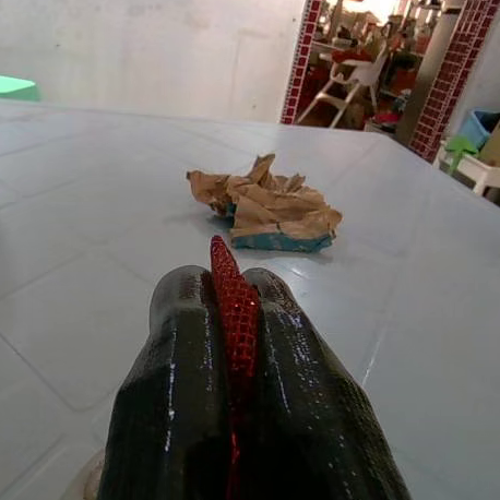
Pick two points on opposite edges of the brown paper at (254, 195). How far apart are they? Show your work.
Physical size ≈ 13.2 cm
Endpoints: (193, 194), (324, 198)
Size in pixels = sqrt((324 - 193)^2 + (198 - 194)^2) = 131 px
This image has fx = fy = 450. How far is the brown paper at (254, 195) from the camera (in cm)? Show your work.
Distance = focal length * physical size / size in pixels = 450 * 13.2 / 131 = 45.3 cm
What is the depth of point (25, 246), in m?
0.355
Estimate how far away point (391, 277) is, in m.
0.385
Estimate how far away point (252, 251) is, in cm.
39.0
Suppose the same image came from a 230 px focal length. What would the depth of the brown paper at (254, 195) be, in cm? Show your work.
Distance = focal length * physical size / size in pixels = 230 * 13.2 / 131 = 23.2 cm
